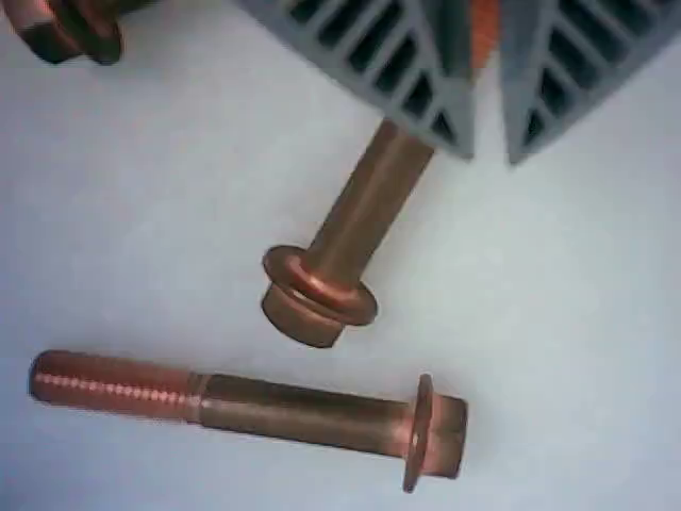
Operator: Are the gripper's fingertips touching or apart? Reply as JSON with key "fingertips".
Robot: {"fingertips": "apart"}
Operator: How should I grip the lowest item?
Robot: Close the fingers across the smooth middle of its shank, keeping clear of the threads.
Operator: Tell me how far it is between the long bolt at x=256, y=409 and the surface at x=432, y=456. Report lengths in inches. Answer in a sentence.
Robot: Measured point to point, the long bolt at x=256, y=409 and the surface at x=432, y=456 are 2.1 in apart.
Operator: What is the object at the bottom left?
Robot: It is a copper-coloured flanged bolt with a partly threaded shank.
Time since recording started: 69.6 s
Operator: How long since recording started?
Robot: It has been 69.6 s since recording started.
